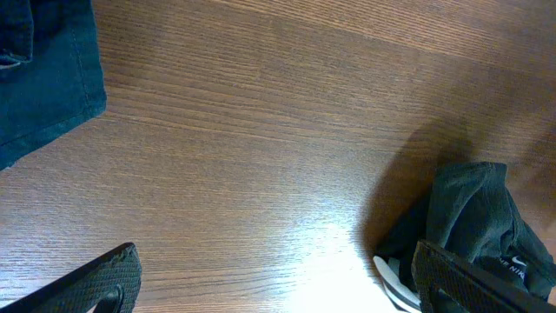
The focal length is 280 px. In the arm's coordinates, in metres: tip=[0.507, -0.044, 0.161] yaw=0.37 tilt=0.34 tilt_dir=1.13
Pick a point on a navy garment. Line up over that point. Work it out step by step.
Navy garment: pixel (53, 96)
Going straight down, the gripper lands at: (231, 153)
Error right in the picture ≈ -0.107 m
Error up in the picture ≈ 0.051 m
Picture right, in the arm's axes = (cos(yaw), sin(yaw)) = (cos(0.37), sin(0.37)) = (0.932, 0.362)
Picture up, in the arm's axes = (-sin(yaw), cos(yaw)) = (-0.362, 0.932)
Move = error right × picture right + error up × picture up = -0.107 × (0.932, 0.362) + 0.051 × (-0.362, 0.932) = (-0.118, 0.009) m
Goal = tip + move = (0.507, -0.044) + (-0.118, 0.009) = (0.389, -0.035) m
Distance to move = √((-0.118)² + 0.009²) = 0.118 m
Lined up already (within 0.02 m)? 0.118 ≥ 0.02, so no
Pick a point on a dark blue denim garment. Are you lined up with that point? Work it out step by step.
Dark blue denim garment: pixel (466, 217)
Going straight down, the gripper lands at: (231, 153)
Error right in the picture ≈ 0.227 m
Error up in the picture ≈ -0.065 m
Picture right, in the arm's axes = (cos(yaw), sin(yaw)) = (cos(0.37), sin(0.37)) = (0.932, 0.362)
Picture up, in the arm's axes = (-sin(yaw), cos(yaw)) = (-0.362, 0.932)
Move = error right × picture right + error up × picture up = 0.227 × (0.932, 0.362) + (-0.065) × (-0.362, 0.932) = (0.235, 0.022) m
Goal = tip + move = (0.507, -0.044) + (0.235, 0.022) = (0.742, -0.022) m
Distance to move = √(0.235² + 0.022²) = 0.236 m
Lined up (within 0.02 m)? 0.236 ≥ 0.02, so no
